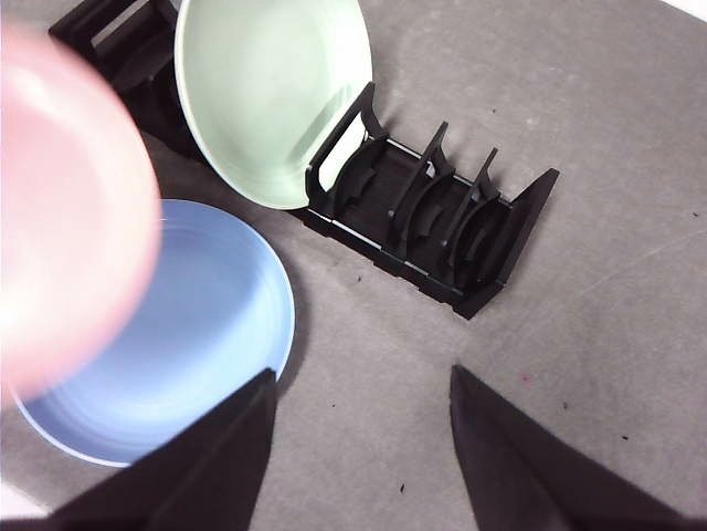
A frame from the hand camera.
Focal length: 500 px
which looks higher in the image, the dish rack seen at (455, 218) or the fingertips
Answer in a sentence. The dish rack seen at (455, 218) is higher in the image.
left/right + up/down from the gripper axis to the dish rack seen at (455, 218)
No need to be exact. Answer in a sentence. It's 70 mm right and 32 mm down in the gripper's frame.
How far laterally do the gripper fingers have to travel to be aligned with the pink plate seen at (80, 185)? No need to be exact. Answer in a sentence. My estimate is 154 mm left.
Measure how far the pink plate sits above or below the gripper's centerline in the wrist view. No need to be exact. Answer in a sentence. The pink plate is 14 mm up.
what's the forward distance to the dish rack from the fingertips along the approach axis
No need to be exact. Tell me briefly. Approximately 259 mm.
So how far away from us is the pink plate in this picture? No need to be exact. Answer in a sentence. I'd say 272 mm.
